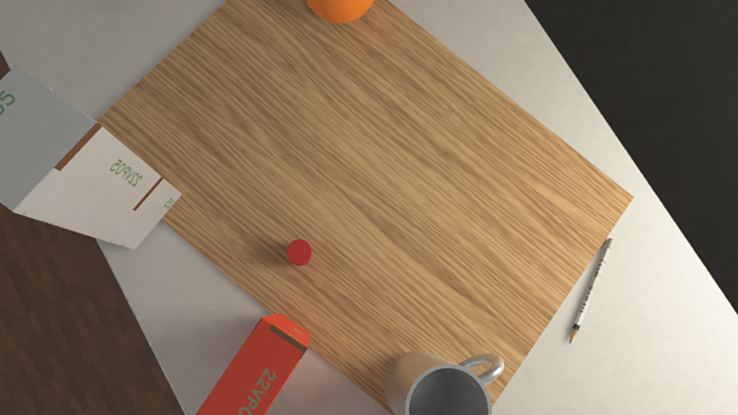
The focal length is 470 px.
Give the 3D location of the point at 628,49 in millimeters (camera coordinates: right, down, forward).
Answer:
(428, -260, 781)

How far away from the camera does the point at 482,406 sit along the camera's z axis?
0.390 metres

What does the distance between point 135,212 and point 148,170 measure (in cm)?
5.2

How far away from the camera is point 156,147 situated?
0.503 m

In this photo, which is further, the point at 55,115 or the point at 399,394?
the point at 399,394

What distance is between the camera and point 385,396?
1.555 ft

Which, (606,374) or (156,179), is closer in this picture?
(156,179)

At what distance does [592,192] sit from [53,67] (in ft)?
2.026

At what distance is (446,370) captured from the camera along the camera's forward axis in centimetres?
47.7

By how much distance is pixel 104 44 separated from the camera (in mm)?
523

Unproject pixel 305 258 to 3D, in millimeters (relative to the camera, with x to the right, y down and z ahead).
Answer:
(-64, 51, 474)

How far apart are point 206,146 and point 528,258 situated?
1.225ft

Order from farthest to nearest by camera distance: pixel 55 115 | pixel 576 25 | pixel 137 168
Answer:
pixel 576 25
pixel 137 168
pixel 55 115

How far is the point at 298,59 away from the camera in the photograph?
1.779 ft

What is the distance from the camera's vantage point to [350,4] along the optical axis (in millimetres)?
503

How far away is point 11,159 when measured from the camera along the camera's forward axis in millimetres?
292

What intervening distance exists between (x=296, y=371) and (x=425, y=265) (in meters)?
0.173

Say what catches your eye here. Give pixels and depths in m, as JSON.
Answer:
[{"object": "pencil", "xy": [591, 287], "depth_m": 0.522}, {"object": "mug", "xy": [440, 384], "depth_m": 0.483}, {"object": "box", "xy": [259, 369], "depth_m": 0.300}]
